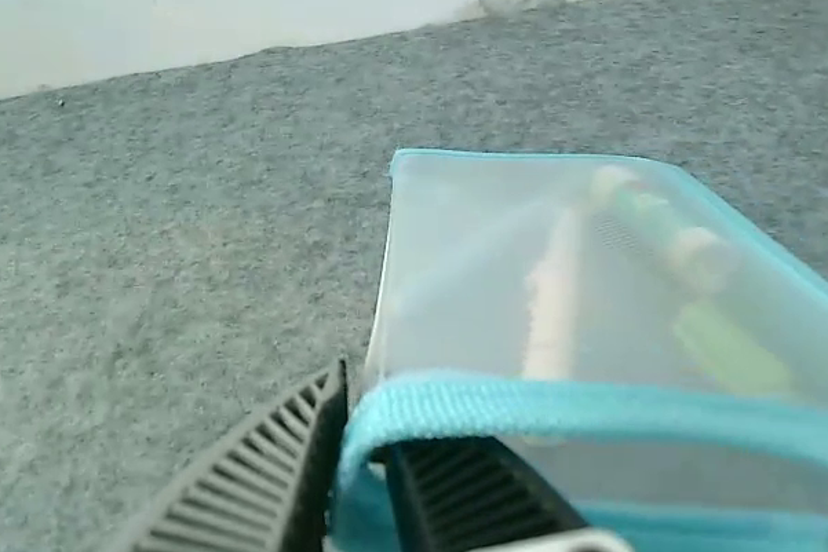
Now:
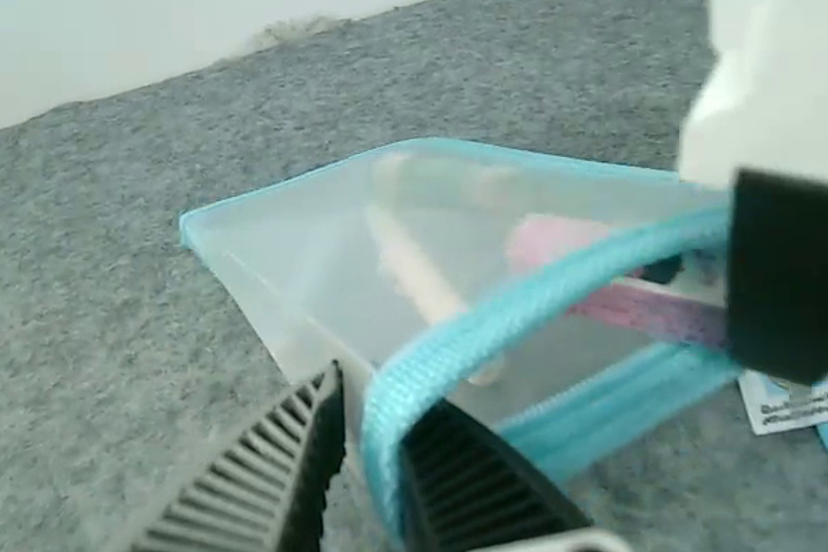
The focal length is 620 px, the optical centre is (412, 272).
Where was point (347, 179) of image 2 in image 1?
[556, 161]
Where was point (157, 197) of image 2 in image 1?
[354, 149]
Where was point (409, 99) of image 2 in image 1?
[621, 90]
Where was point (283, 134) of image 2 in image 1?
[484, 106]
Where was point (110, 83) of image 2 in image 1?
[321, 33]
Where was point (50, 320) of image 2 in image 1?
[247, 246]
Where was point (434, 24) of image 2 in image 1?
[656, 15]
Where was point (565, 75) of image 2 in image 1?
[803, 88]
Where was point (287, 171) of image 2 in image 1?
[485, 144]
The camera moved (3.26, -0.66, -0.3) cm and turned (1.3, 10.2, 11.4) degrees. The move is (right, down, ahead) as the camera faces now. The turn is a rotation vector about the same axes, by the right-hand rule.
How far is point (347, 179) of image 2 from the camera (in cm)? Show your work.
Same point in image 1: (556, 161)
Lens distortion: small
Without the rotation = (556, 161) rotated by (-1.3, -10.2, -11.4) degrees = (421, 163)
Disparity in x = 421 − 347 = 74 px
Pixels from centre = 421 − 412 = 9 px
Depth = (focal length × move right − pixels from centre × move ahead) ÷ disparity = (620 × 3.26 − 9 × (-0.3)) ÷ 74 = (2021.2 − (-2.7)) ÷ 74 = 2023.9 ÷ 74 = 27.4 cm
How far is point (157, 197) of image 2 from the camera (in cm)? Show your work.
Same point in image 1: (354, 149)
Lens distortion: small
Without the rotation = (354, 149) rotated by (-1.3, -10.2, -11.4) degrees = (218, 185)
Disparity in x = 218 − 157 = 61 px
Pixels from centre = 218 − 412 = -194 px
Depth = (focal length × move right − pixels from centre × move ahead) ÷ disparity = (620 × 3.26 − (-194) × (-0.3)) ÷ 61 = (2021.2 − 58.2) ÷ 61 = 1963 ÷ 61 = 32.2 cm
